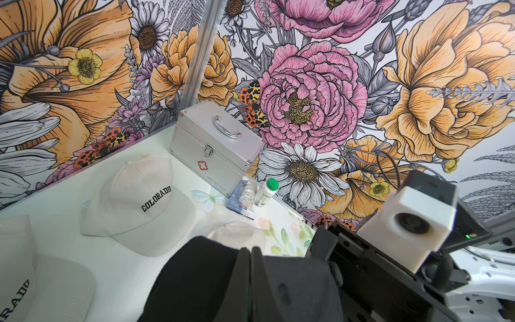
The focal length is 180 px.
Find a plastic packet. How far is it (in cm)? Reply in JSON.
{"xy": [240, 202], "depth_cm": 59.2}
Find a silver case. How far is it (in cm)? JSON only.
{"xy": [201, 143], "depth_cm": 54.3}
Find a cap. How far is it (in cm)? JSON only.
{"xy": [140, 210], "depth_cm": 42.1}
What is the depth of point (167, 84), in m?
0.580
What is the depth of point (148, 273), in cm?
38.1
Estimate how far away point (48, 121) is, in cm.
33.7
